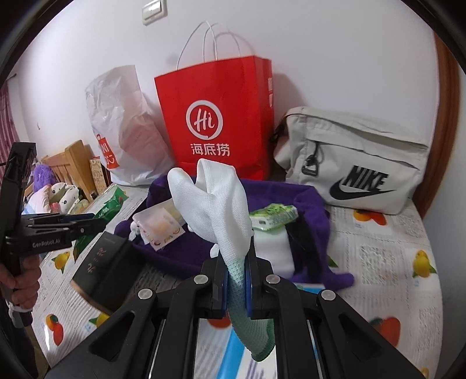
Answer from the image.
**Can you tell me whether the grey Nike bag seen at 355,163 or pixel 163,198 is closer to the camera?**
the grey Nike bag seen at 355,163

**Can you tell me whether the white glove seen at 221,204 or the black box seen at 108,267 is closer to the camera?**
the white glove

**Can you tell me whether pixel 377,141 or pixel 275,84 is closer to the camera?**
pixel 377,141

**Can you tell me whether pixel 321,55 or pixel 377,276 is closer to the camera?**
pixel 377,276

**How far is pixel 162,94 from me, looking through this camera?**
12.7 inches

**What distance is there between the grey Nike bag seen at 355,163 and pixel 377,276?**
7.7 inches

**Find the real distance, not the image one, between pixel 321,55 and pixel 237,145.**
11.5 inches

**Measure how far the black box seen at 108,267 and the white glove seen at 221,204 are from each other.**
8.5 inches

